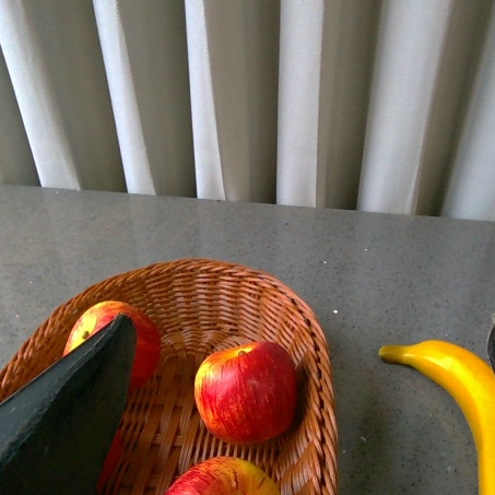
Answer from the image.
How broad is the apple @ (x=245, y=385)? It's about 2.8 inches across.
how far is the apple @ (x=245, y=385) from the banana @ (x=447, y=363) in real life Roughly 7.8 inches.
